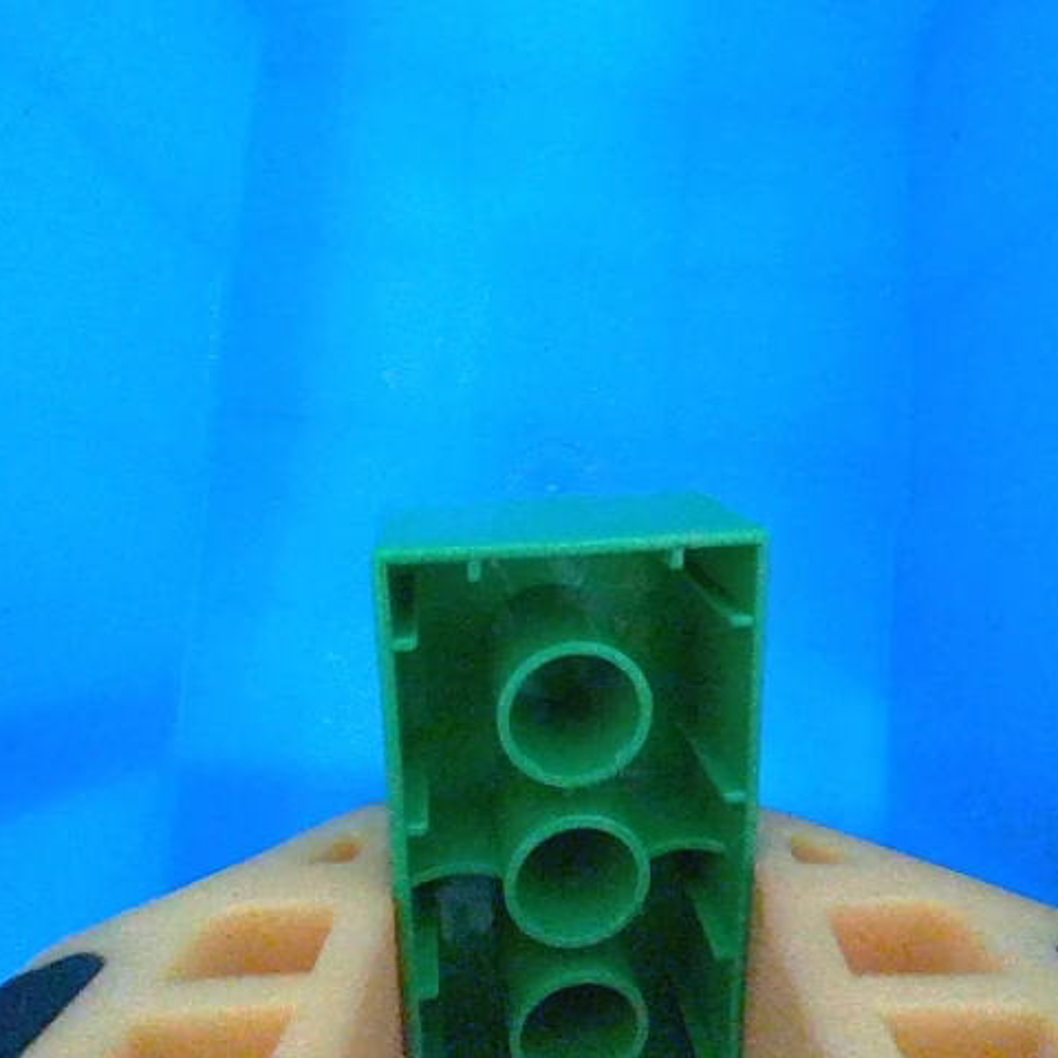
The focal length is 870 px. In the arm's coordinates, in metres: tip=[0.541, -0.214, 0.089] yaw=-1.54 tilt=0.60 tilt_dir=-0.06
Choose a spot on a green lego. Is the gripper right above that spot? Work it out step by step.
Green lego: pixel (571, 640)
Spot straight below the gripper: (575, 859)
Error right in the picture: about -0.001 m
Error up in the picture: about 0.022 m
Picture right, in the arm's axes = (cos(yaw), sin(yaw)) = (cos(-1.54), sin(-1.54)) = (0.031, -1.000)
Picture up, in the arm's axes = (-sin(yaw), cos(yaw)) = (1.000, 0.031)
Move = error right * picture right + error up * picture up = -0.001 * (0.031, -1.000) + 0.022 * (1.000, 0.031) = (0.022, 0.002) m
New position = tip + move = (0.541, -0.214) + (0.022, 0.002) = (0.563, -0.212) m
Distance to move = sqrt(0.022^2 + 0.002^2) = 0.022 m
Lined up (within 0.02 m)? 0.022 >= 0.02, so no
